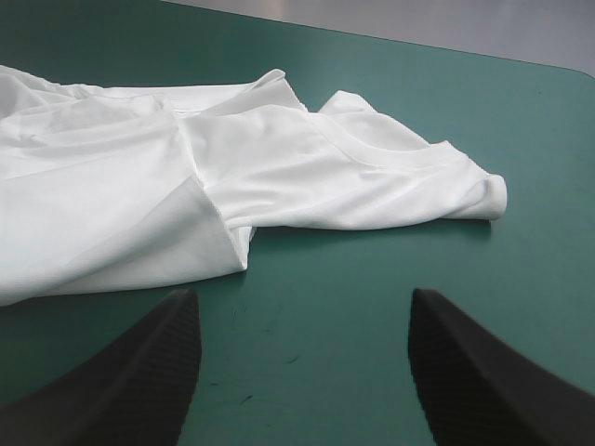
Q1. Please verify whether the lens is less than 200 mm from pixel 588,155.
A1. No.

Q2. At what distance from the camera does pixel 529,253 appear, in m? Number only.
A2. 0.346

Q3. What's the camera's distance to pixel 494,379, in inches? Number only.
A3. 3.0

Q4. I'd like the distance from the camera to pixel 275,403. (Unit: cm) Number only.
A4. 23.8

